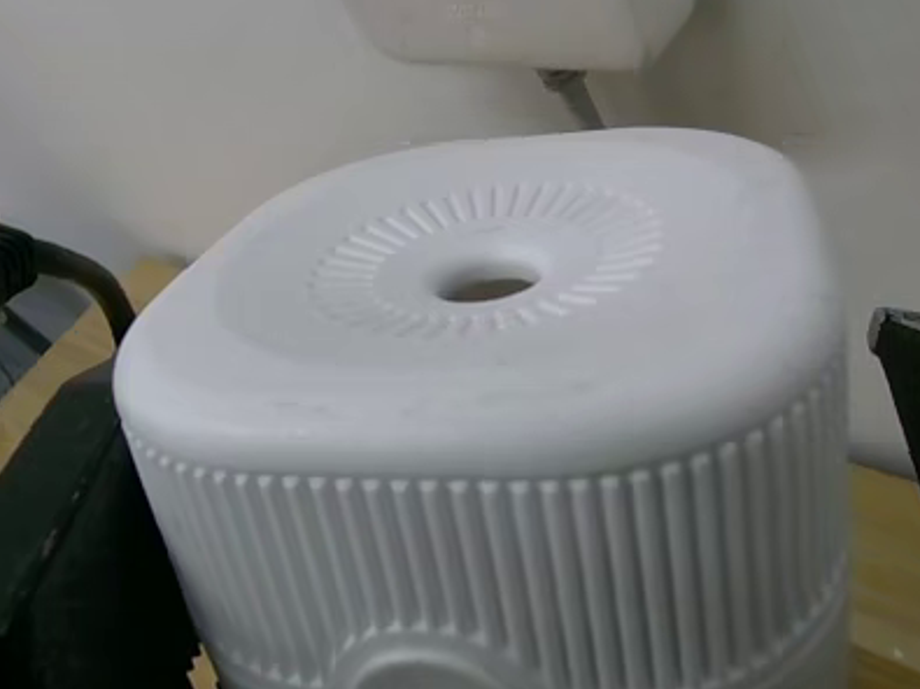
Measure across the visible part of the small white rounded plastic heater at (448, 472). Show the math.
Actual size ≈ 5.1 cm
Edge pixels: (140, 472), (844, 472)
Size in pixels = 844 - 140 = 704 px
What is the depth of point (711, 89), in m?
0.210
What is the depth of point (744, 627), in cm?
6.2
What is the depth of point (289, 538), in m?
0.065
